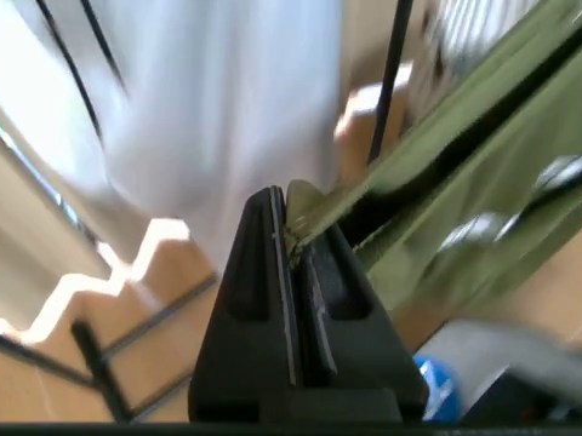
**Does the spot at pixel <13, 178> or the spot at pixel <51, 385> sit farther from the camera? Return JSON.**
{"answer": "spot at pixel <51, 385>"}

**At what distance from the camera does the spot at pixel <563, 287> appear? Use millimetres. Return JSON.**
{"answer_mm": 984}

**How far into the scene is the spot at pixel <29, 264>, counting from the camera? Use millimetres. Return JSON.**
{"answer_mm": 826}

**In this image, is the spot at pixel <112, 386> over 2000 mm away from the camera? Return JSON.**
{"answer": false}

